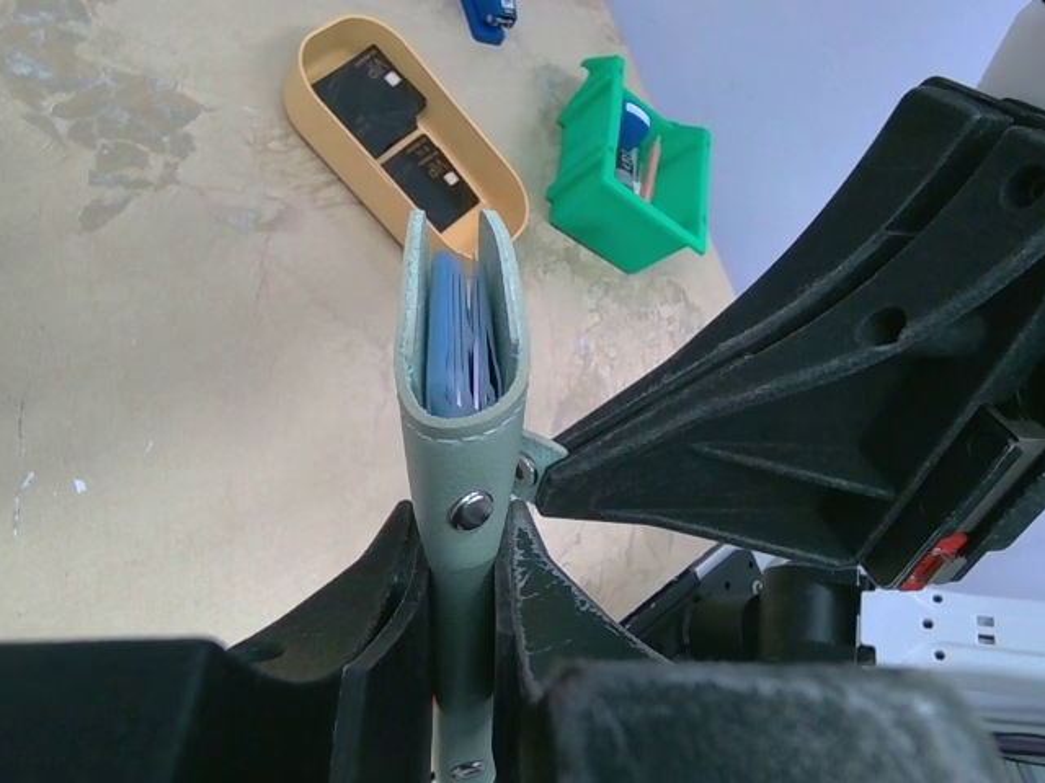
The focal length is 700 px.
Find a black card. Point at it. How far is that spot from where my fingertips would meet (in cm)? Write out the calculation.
Where the fingertips would meet: at (470, 517), depth: about 14.8 cm
Black card: at (368, 93), depth: about 48.7 cm
Forward = object depth - fingertip depth = 48.7 - 14.8 = 33.9 cm
Right of the fingertips: about -8.9 cm
Down from the fingertips: about -23.7 cm
Straight-line distance = sqrt(forward^2 + right^2 + down^2) = sqrt(33.9^2 + (-8.9)^2 + (-23.7)^2) = 42.3 cm
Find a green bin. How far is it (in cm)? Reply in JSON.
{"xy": [632, 229], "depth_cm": 58.1}
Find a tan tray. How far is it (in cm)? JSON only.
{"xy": [464, 154], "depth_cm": 53.5}
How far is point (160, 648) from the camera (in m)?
0.03
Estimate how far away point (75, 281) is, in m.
0.37
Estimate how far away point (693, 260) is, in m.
0.71
